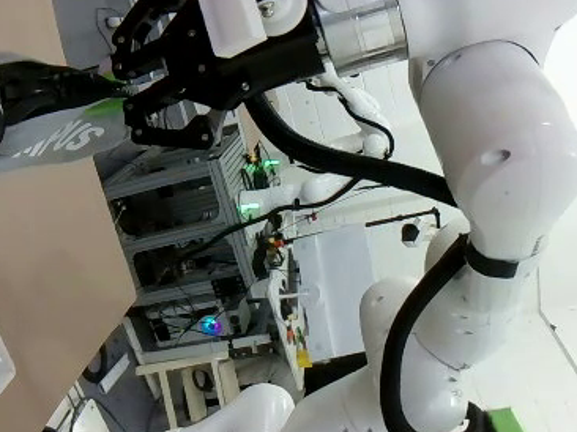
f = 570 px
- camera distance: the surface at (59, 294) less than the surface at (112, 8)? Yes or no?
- yes
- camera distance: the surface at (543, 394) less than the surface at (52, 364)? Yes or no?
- no
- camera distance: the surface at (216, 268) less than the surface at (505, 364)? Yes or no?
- yes
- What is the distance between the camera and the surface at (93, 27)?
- about 2.72 metres
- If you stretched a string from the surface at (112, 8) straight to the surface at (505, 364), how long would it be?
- about 3.01 metres
